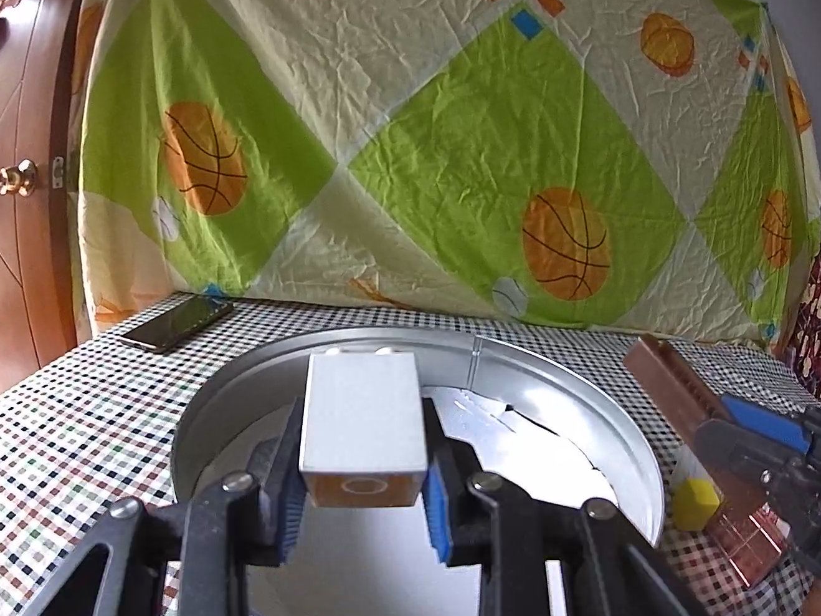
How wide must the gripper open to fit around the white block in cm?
3.1 centimeters
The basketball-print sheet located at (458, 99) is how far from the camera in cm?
41.4 centimeters
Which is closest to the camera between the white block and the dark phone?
the white block
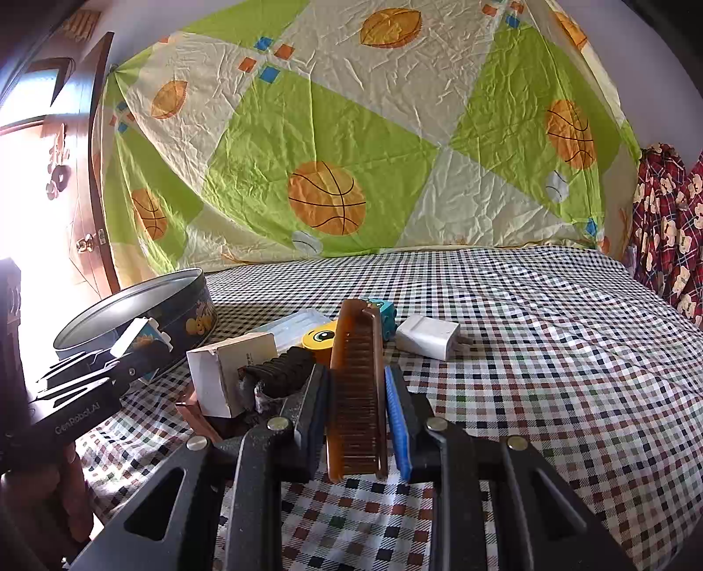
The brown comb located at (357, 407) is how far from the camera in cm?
10.6 centimeters
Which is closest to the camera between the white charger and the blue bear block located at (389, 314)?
the white charger
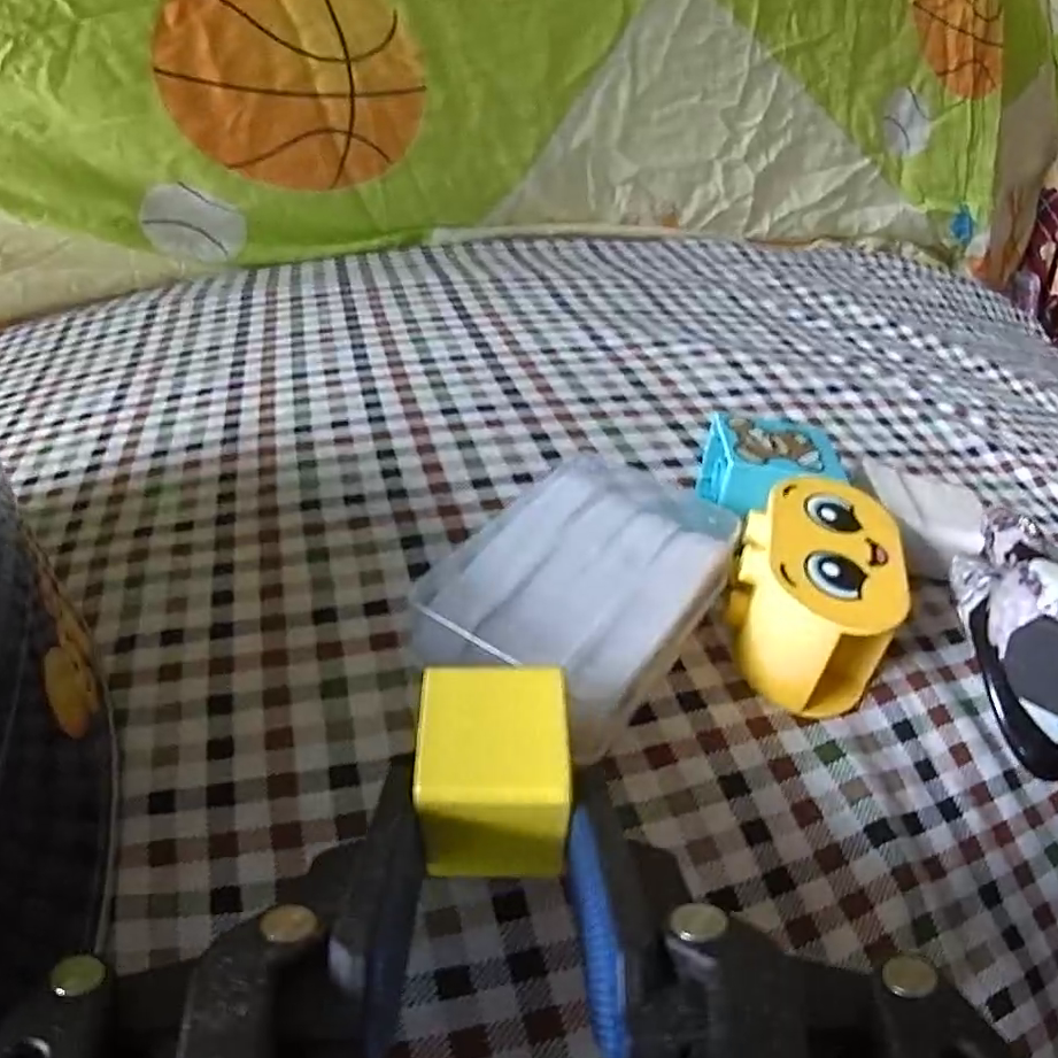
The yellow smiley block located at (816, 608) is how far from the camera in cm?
14.2 centimeters
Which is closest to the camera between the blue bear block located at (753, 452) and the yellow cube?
the yellow cube
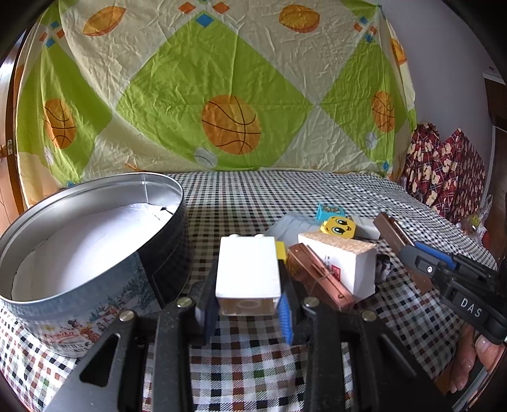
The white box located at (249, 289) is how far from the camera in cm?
8.7 centimeters
